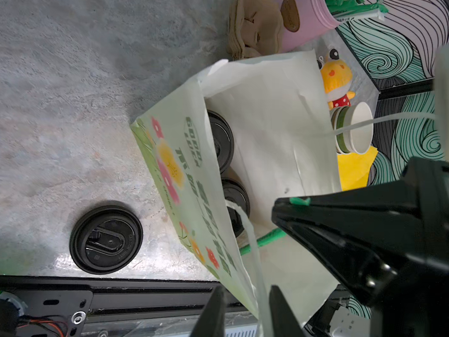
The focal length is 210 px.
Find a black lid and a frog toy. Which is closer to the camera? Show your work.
Black lid: pixel (108, 232), depth: about 29.8 cm
Frog toy: pixel (337, 75), depth: about 53.7 cm
Comparison: 29.8 < 53.7
Answer: black lid
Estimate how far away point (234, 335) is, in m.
0.472
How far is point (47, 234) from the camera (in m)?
0.279
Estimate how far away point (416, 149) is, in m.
0.771
